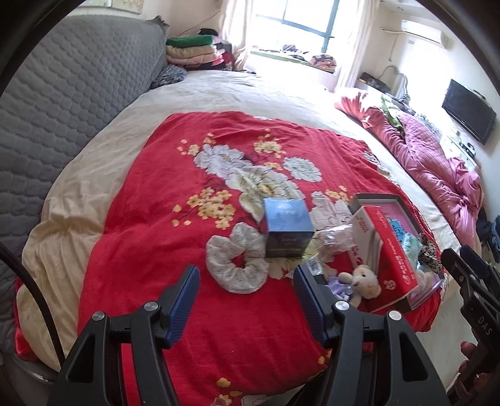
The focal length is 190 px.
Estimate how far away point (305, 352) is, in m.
0.22
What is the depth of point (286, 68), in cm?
217.2
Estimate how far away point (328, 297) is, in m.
0.08
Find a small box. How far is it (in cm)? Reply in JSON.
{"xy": [287, 227], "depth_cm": 28.5}
